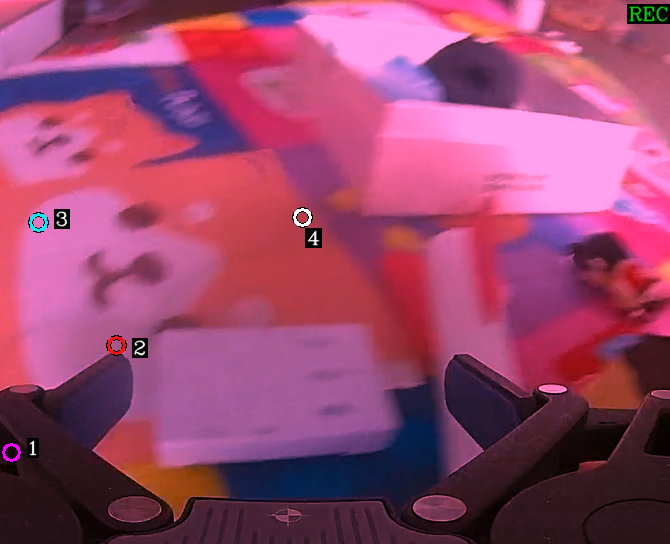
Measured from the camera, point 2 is 0.183 m away.
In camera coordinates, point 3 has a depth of 0.229 m.
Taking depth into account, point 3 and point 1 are 0.191 m apart.
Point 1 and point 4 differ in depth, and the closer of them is point 1.
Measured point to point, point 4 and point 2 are 0.123 m apart.
